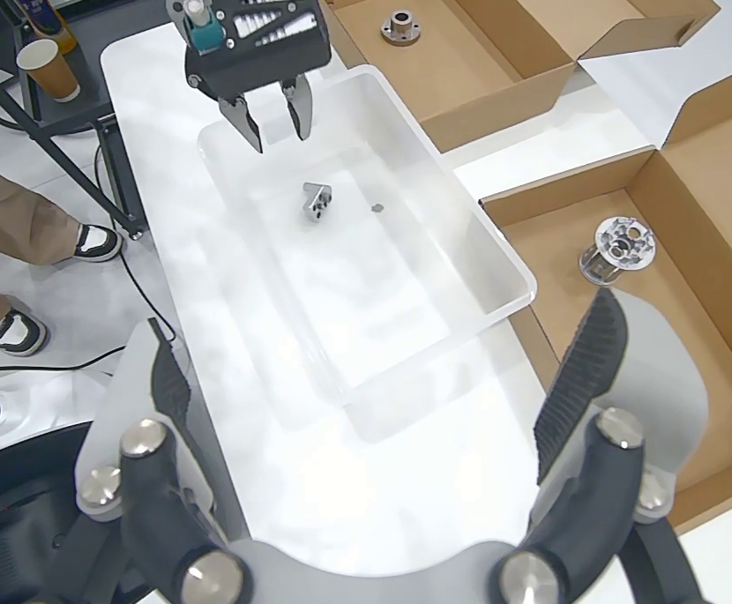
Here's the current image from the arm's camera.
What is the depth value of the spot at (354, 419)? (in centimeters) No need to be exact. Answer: ~40 cm
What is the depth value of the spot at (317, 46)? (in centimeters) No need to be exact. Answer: ~21 cm
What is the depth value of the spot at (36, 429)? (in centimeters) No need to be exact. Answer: ~67 cm
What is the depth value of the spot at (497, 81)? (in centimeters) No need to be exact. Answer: ~53 cm
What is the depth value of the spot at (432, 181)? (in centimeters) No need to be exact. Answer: ~43 cm
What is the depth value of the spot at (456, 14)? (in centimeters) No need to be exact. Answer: ~57 cm
